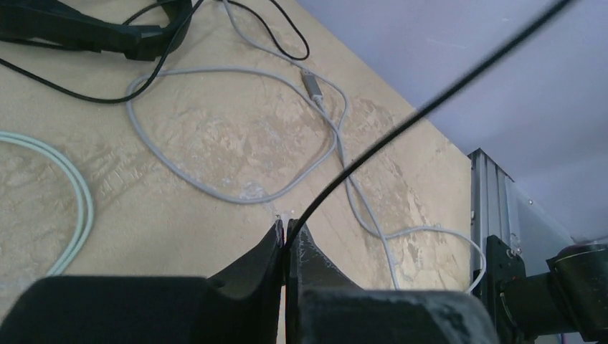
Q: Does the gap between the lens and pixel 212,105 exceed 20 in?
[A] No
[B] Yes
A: A
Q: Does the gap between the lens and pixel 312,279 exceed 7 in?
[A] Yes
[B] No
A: B
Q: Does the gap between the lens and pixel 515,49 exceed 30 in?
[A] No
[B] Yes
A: A
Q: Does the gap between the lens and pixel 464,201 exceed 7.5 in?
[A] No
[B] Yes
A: B
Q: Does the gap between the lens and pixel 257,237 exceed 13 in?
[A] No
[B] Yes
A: A
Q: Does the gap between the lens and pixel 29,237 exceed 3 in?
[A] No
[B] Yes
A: B
